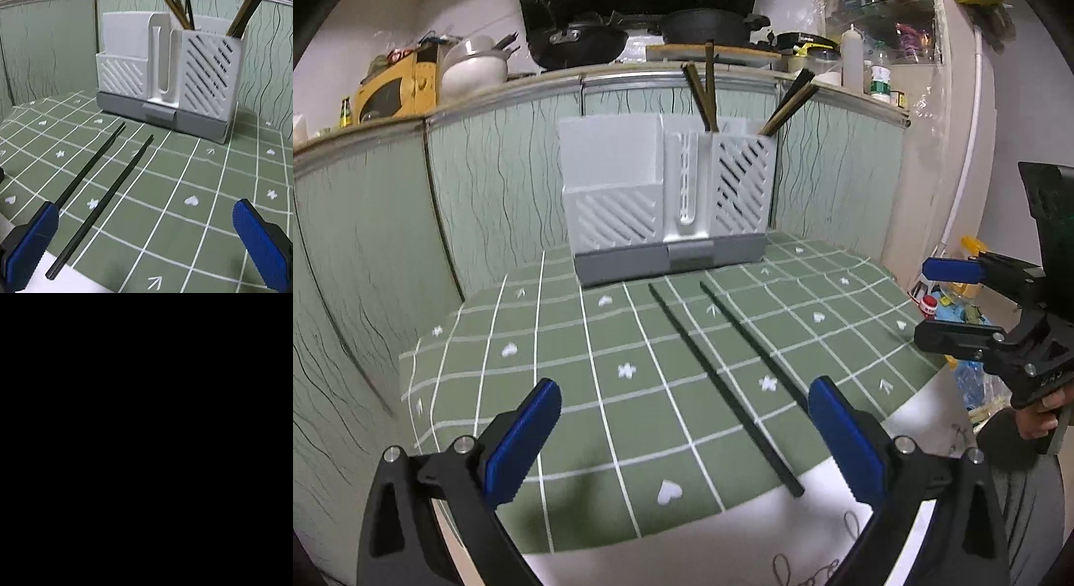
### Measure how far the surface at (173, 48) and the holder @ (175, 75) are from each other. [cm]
4.2

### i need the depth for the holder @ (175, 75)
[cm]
30.5

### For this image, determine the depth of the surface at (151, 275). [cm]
16.5

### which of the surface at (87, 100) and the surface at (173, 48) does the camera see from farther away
surface at (87, 100)

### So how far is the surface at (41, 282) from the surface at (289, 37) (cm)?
68.9

